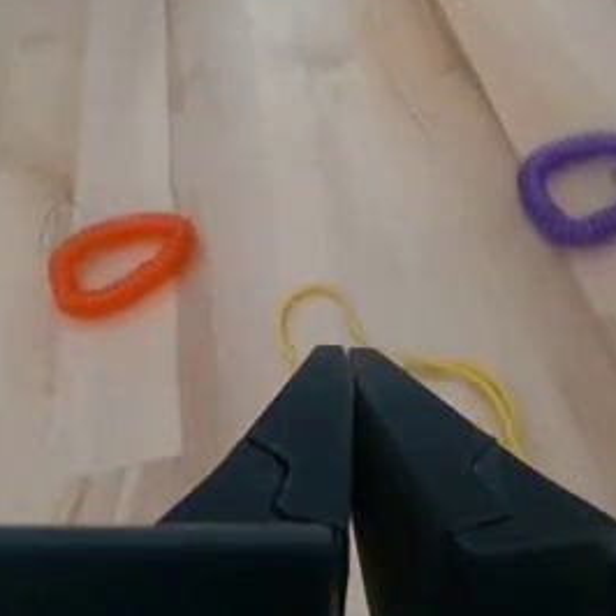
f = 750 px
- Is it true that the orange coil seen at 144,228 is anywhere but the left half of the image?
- No.
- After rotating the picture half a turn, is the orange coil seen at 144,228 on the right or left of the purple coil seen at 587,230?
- Right.
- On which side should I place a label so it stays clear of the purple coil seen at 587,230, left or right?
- Left.
